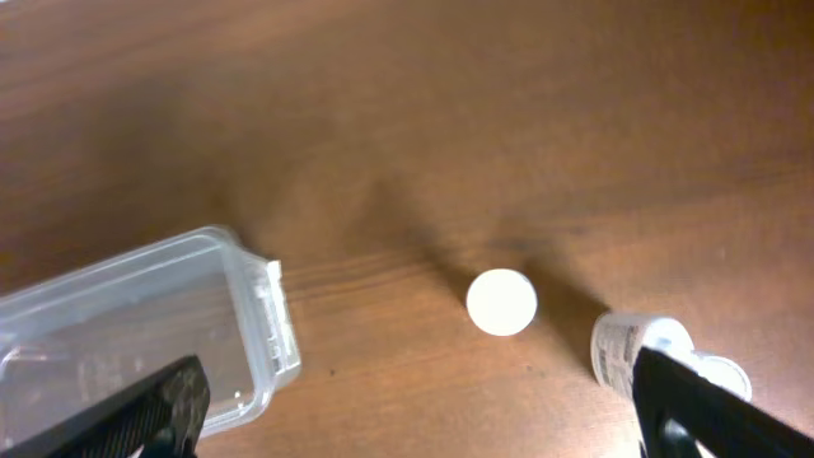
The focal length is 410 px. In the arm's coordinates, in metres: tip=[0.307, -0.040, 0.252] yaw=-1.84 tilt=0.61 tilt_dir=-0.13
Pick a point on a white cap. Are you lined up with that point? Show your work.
White cap: at (501, 297)
Where the gripper would land if lowered vertically: (435, 323)
Gap right in the image ≈ 0.039 m
Gap up in the image ≈ 0.020 m
Image right, in the arm's axes = (cos(yaw), sin(yaw)) = (cos(-1.84), sin(-1.84)) = (-0.266, -0.964)
Image up, in the arm's axes = (-sin(yaw), cos(yaw)) = (0.964, -0.266)
Move = gap right · image right + gap up · image up = 0.039 · (-0.266, -0.964) + 0.020 · (0.964, -0.266) = (0.009, -0.043) m
Target = tip + move = (0.307, -0.040) + (0.009, -0.043) = (0.316, -0.083) m
Distance to move = √(0.009² + (-0.043)²) = 0.044 m
Lined up (within 0.02 m)? 0.044 ≥ 0.02, so no
